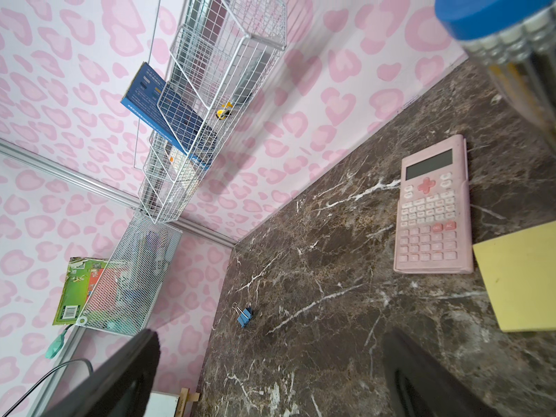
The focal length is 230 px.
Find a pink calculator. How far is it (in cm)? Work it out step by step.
Pixel: (434, 240)
Edges: (433, 145), (433, 273)
Span in pixels = 273 - 145 = 128 px
Actual span ≈ 16.2 cm
Distance from the camera = focal length * actual span / span in pixels = 230 * 16.2 / 128 = 29.1 cm
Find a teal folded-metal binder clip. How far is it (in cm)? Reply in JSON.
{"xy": [244, 317], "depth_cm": 63.2}
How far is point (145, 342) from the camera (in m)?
0.086
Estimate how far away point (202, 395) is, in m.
0.697
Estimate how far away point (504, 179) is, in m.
0.244
